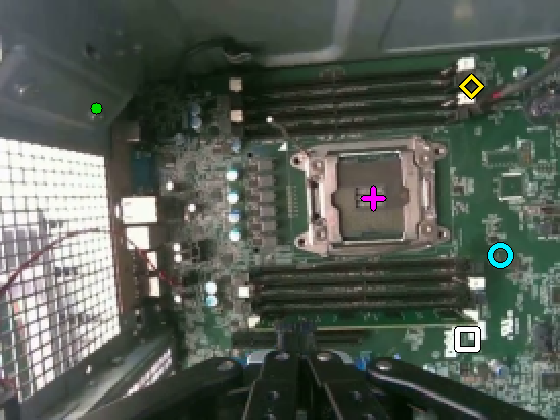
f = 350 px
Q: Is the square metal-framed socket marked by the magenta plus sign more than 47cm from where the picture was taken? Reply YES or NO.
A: NO.
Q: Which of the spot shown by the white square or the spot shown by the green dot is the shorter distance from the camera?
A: The spot shown by the green dot.
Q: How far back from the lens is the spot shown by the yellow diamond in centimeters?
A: 21.7cm.
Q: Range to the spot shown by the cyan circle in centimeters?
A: 22.7cm.
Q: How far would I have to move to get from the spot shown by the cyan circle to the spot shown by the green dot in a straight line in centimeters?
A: 26.1cm.
